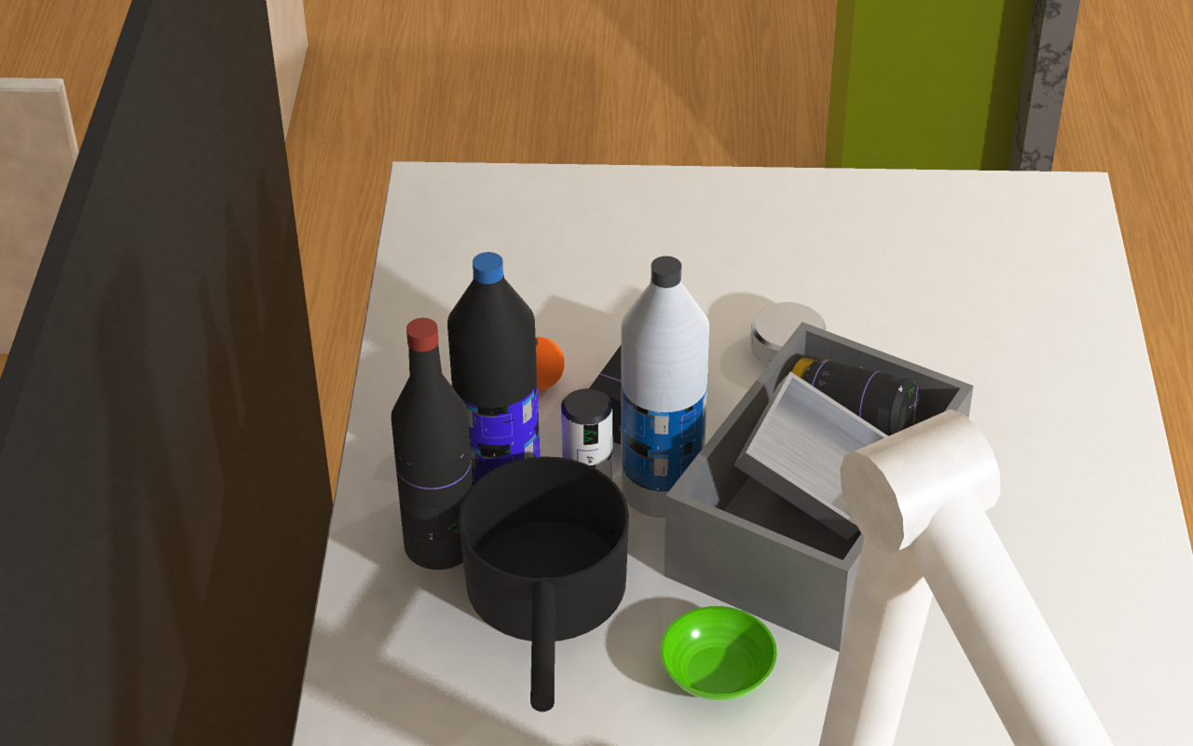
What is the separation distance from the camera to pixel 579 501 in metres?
2.249

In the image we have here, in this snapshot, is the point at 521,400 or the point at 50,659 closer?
the point at 50,659

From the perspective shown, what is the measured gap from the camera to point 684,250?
2.610 meters

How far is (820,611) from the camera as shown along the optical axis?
6.979 ft

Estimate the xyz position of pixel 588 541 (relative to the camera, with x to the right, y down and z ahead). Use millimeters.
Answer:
(-8, 176, 2258)

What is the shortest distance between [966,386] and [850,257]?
0.382 meters

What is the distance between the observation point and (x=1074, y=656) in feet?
7.036

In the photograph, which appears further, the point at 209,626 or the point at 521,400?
the point at 209,626

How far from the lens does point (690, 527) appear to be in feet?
7.070

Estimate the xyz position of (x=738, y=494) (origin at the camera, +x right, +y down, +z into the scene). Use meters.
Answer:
(0.152, 0.130, 2.306)

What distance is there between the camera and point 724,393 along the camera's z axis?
7.960ft

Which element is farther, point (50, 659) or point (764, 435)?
point (764, 435)

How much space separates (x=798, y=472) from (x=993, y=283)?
1.682 feet

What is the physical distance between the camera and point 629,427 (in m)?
2.222

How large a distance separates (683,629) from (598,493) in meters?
0.174

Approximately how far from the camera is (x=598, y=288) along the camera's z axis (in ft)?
8.397

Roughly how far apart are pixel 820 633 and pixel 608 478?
26.4 cm
